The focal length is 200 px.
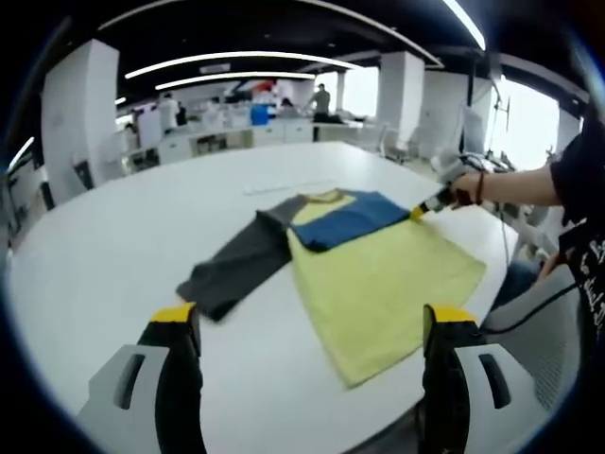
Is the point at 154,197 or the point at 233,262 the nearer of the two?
the point at 233,262

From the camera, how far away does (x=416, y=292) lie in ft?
0.881

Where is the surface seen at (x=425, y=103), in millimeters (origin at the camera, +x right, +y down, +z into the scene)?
(2988, -3056, 3863)

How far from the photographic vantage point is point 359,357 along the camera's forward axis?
0.187 metres

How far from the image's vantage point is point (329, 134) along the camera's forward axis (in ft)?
11.068

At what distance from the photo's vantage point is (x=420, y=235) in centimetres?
39.8

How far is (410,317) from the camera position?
0.232 meters

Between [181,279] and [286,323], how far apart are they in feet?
0.616

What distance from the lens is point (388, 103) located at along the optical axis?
379.4 cm

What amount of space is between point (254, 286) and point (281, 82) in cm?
719.4

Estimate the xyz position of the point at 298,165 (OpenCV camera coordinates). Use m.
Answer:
(-0.047, -0.228, 0.779)

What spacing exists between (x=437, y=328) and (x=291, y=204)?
0.435 metres

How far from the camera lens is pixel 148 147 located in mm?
1616

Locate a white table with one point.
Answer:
(104,256)

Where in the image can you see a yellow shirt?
(378,279)

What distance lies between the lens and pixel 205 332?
201mm

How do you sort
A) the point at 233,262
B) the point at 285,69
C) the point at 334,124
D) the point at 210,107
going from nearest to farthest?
the point at 233,262 < the point at 334,124 < the point at 210,107 < the point at 285,69

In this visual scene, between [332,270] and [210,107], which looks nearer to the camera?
[332,270]

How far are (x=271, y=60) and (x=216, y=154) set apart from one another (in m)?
6.050
